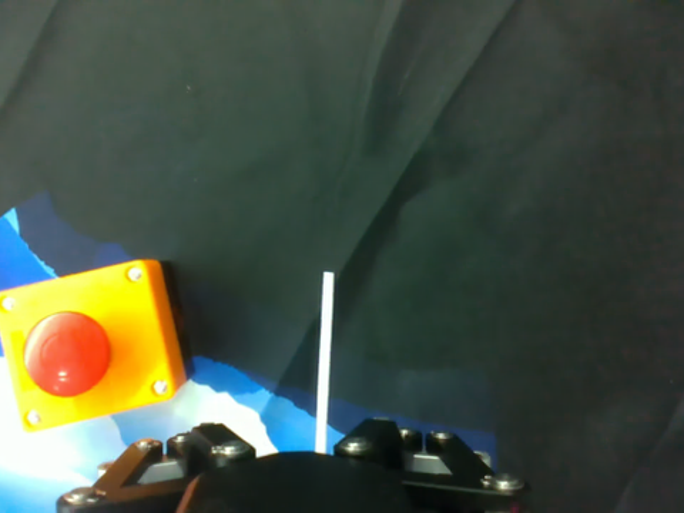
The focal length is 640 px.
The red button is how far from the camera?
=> 297 mm
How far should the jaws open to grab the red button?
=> 38 mm
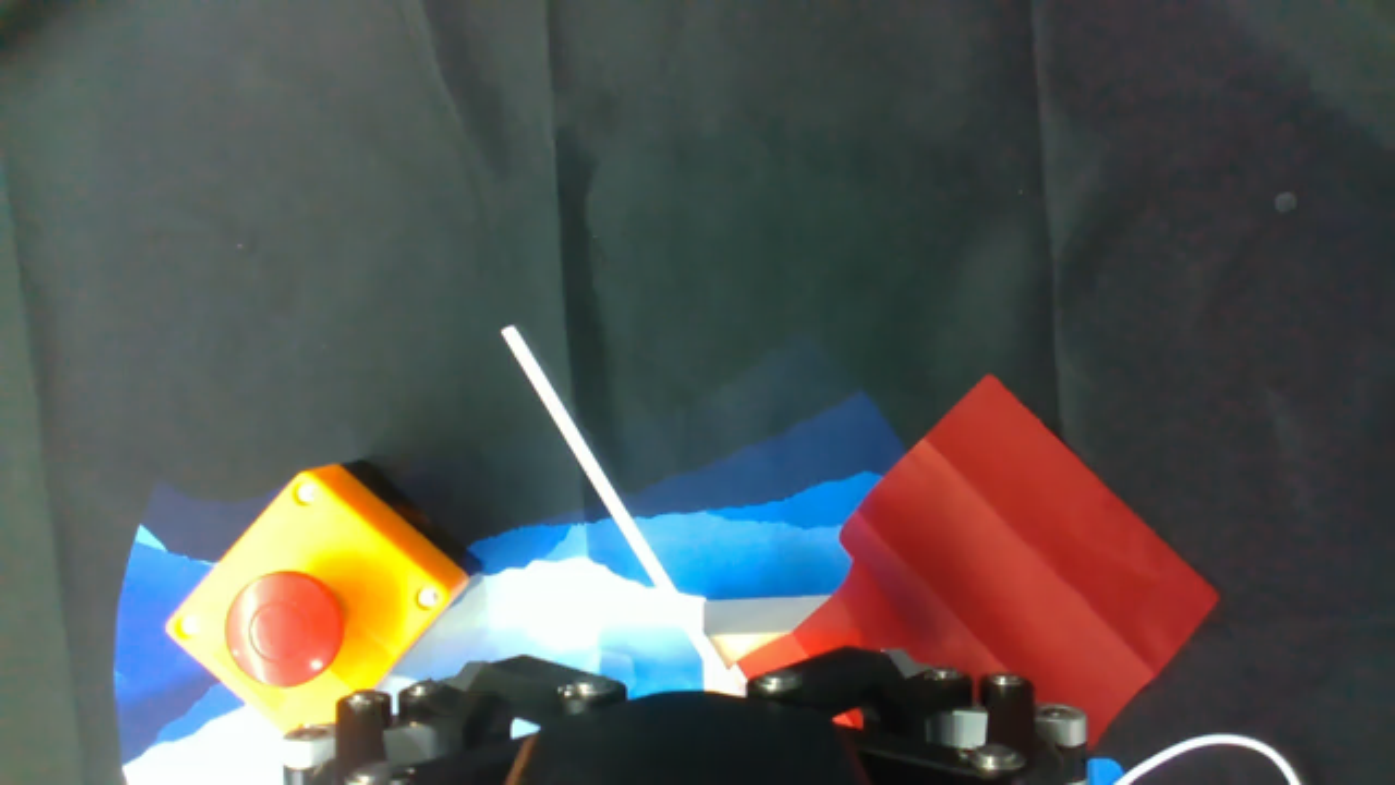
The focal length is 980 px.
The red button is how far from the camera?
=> 336 mm
